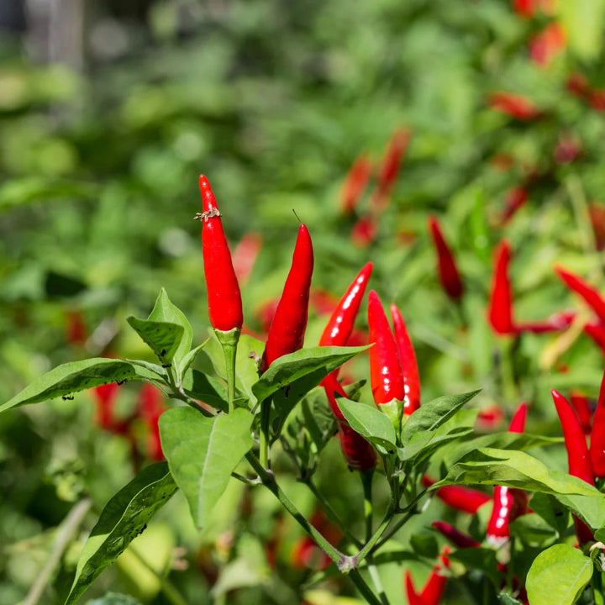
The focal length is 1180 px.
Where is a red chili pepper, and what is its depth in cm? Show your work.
Location: (218, 267)
Endpoints: (202, 175), (229, 331)
Size in the image = sqrt((229 - 202)^2 + (331 - 175)^2) = 158 px
Actual size: about 5.3 cm
Depth = focal length * actual size / size in the image = 1180 * 5.3 / 158 = 39.6 cm
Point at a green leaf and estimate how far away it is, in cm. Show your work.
Location: (122, 524)
Endpoints: (65, 603), (167, 465)
Size in the image = sqrt((167 - 65)^2 + (603 - 465)^2) = 172 px
Actual size: about 5.3 cm
Depth = focal length * actual size / size in the image = 1180 * 5.3 / 172 = 36.4 cm
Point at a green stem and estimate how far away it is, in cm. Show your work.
Location: (297, 514)
Endpoints: (246, 454), (348, 570)
Size in the image = sqrt((348 - 246)^2 + (570 - 454)^2) = 154 px
Actual size: about 5.0 cm
Depth = focal length * actual size / size in the image = 1180 * 5.0 / 154 = 38.3 cm
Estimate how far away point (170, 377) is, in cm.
37.7
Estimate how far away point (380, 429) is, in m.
0.374
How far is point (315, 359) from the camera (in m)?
0.353
